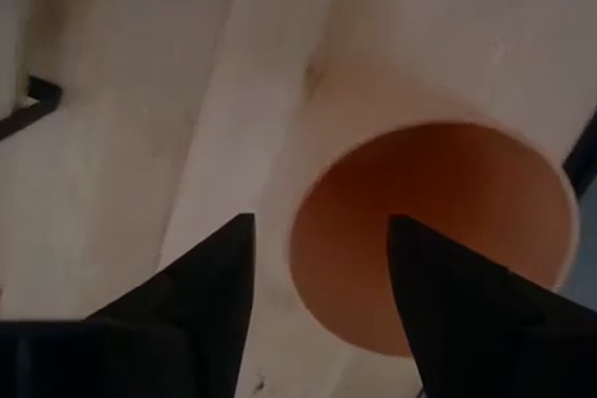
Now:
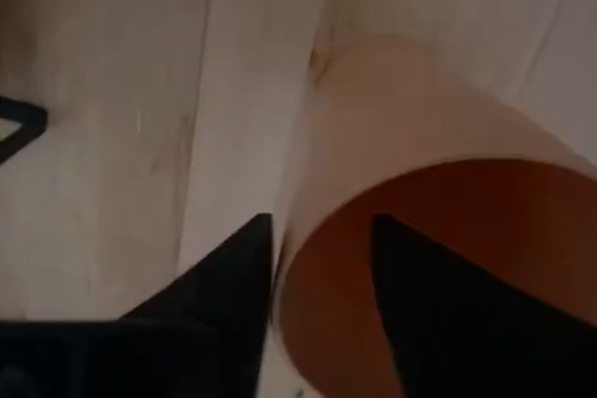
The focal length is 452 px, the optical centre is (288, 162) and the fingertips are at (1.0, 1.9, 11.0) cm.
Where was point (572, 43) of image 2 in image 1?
[522, 75]
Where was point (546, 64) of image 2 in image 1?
[500, 91]
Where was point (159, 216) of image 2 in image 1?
[151, 200]
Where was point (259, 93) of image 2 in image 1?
[259, 95]
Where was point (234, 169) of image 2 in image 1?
[227, 162]
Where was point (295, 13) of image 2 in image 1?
[300, 26]
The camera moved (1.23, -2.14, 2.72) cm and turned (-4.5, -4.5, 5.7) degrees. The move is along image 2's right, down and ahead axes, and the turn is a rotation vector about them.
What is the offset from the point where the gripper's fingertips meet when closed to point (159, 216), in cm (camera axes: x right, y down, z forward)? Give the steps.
Match in image 1: (151, 200)
Lens distortion: small
With the camera's turn undone = (151, 200) rotated by (4.5, 4.5, -5.7) degrees = (192, 175)
Disparity in y = 175 − 216 = -41 px
Pixels from centre = 175 − 162 = 13 px
Depth = (focal length × move down − pixels from centre × move ahead) ÷ disparity = (452 × (-2.14) − 13 × 2.72) ÷ (-41) = (-967.28 − 35.36) ÷ (-41) = -1002.64 ÷ (-41) = 24.5 cm
Right of the camera = (x − centre x) × depth ÷ focal length = (159 − 288) × 24.5 ÷ 452 = -7.0 cm
Down from the camera = (y − centre y) × depth ÷ focal length = (216 − 162) × 24.5 ÷ 452 = 2.9 cm
From the fingertips = (right, down, depth) − fingertips = (-7.0, 2.9, 24.5) − (1.0, 1.9, 11.0) = (-8.0, 1.0, 13.5) cm
Between the fingers? no
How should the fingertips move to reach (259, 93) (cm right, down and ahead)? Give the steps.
Match in image 1: (259, 95)
Lens distortion: small
With the camera's turn undone = (259, 95) rotated by (4.5, 4.5, -5.7) degrees = (286, 60)
Disparity in y = 60 − 93 = -33 px
Pixels from centre = 60 − 162 = -102 px
Depth = (focal length × move down − pixels from centre × move ahead) ÷ disparity = (452 × (-2.14) − (-102) × 2.72) ÷ (-33) = (-967.28 − (-277.44)) ÷ (-33) = -689.84 ÷ (-33) = 20.9 cm
Right of the camera = (x − centre x) × depth ÷ focal length = (259 − 288) × 20.9 ÷ 452 = -1.3 cm
Down from the camera = (y − centre y) × depth ÷ focal length = (93 − 162) × 20.9 ÷ 452 = -3.2 cm
From the fingertips = (right, down, depth) − fingertips = (-1.3, -3.2, 20.9) − (1.0, 1.9, 11.0) = (-2.3, -5.1, 9.9) cm
Between the fingers? no
